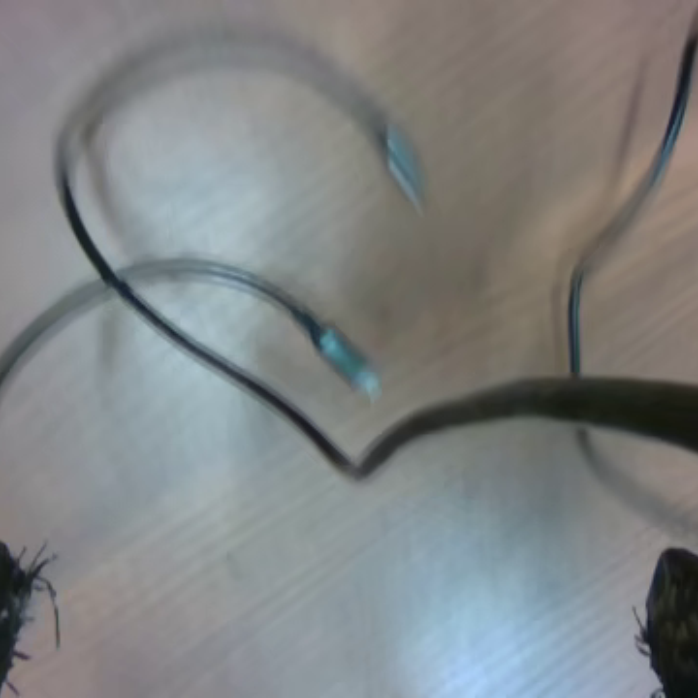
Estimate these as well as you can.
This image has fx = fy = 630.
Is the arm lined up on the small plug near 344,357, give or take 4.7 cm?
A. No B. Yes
A.

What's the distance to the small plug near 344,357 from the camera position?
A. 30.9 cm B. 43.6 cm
A.

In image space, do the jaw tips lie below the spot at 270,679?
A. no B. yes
A.

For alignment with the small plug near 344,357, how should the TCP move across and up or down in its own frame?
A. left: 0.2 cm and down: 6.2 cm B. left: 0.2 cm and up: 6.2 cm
A.

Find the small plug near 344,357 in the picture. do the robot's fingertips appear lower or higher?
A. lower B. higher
A.

